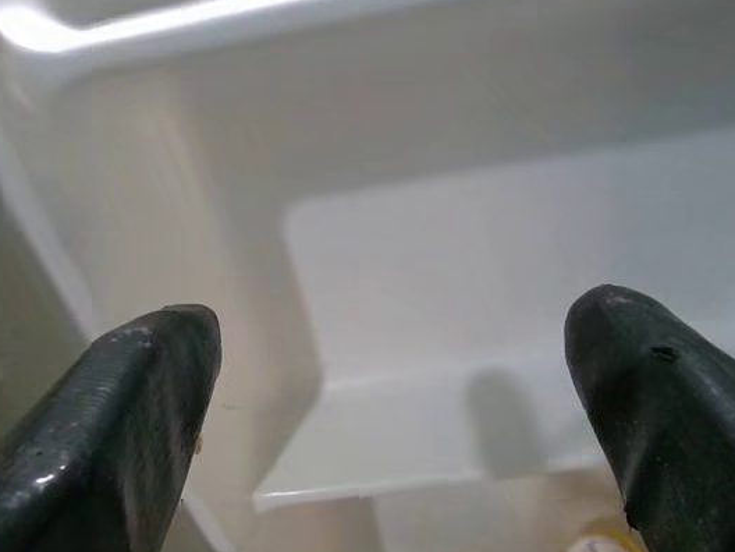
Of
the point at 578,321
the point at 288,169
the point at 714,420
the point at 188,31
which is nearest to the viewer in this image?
the point at 714,420

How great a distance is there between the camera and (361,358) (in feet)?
0.958

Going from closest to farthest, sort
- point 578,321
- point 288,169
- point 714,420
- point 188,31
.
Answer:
point 714,420, point 578,321, point 188,31, point 288,169

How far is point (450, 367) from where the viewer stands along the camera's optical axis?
28.6 centimetres

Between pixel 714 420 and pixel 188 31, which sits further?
pixel 188 31

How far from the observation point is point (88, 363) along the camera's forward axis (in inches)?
2.77

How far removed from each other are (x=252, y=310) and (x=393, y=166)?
9.5 centimetres

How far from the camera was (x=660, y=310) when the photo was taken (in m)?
0.086

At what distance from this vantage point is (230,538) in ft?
0.840

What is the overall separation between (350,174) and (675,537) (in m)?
0.195

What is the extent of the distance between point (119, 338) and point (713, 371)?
0.249 feet

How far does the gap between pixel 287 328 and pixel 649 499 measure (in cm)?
22.6

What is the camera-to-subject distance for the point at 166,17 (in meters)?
0.154

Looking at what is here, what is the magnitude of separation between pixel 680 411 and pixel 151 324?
0.069 m

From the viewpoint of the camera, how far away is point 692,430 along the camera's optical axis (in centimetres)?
6.6

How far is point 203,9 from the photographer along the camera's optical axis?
152mm

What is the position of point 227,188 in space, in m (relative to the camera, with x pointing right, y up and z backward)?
(-0.059, 0.037, -0.242)

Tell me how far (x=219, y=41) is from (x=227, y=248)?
11.1 centimetres

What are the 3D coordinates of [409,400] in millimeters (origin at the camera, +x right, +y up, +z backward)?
(21, -61, -275)

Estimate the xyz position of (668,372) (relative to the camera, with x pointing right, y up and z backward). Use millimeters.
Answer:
(37, -12, -69)

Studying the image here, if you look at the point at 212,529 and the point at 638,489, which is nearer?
the point at 638,489

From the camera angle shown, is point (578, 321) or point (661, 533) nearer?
point (661, 533)

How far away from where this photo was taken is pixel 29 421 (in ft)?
0.211
